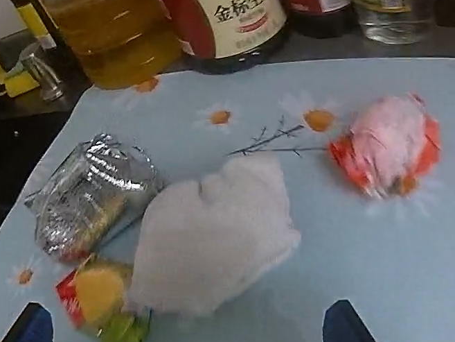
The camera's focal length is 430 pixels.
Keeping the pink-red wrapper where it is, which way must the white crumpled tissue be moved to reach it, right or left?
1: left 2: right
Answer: 2
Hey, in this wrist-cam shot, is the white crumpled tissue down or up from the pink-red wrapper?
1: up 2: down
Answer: 2
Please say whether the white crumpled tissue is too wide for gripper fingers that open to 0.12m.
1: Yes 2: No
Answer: 2
